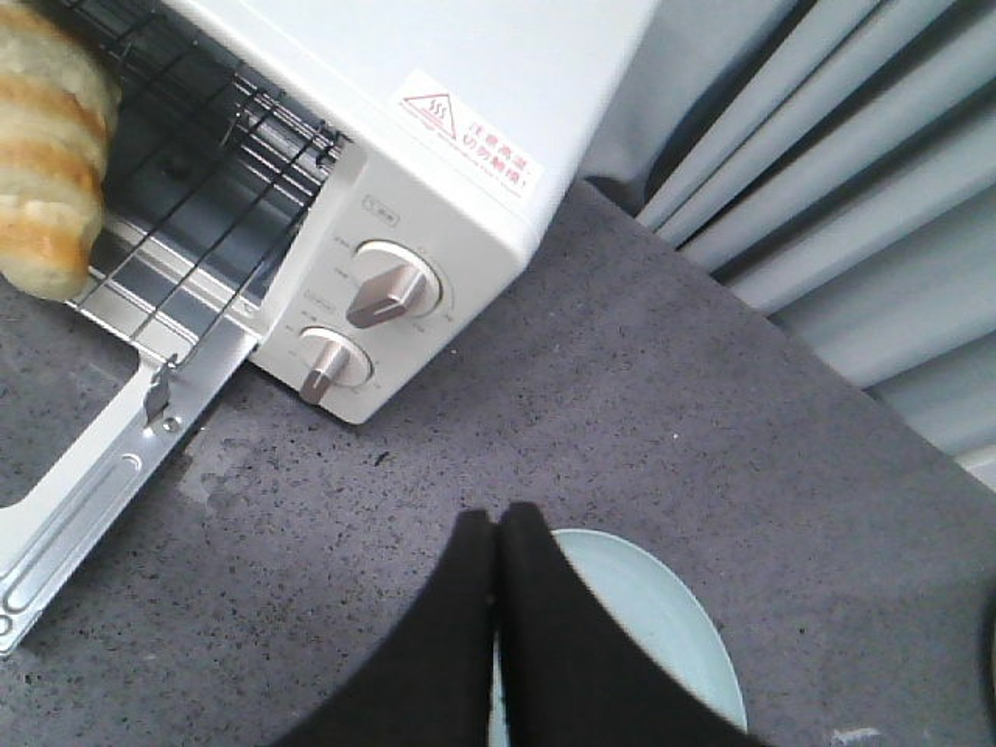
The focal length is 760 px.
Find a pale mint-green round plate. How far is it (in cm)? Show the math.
Location: (641, 592)
Edges: (576, 529), (740, 693)
Apparent size = sqrt((740 - 576)^2 + (693 - 529)^2) = 232 px
Actual size ≈ 13.4 cm
Distance from the camera = focal length * actual size / apparent size = 760 * 13.4 / 232 = 43.9 cm
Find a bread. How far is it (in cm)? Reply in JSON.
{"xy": [59, 97], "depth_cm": 28.9}
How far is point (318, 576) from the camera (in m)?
0.38
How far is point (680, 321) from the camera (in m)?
0.60
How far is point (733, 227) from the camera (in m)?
0.63
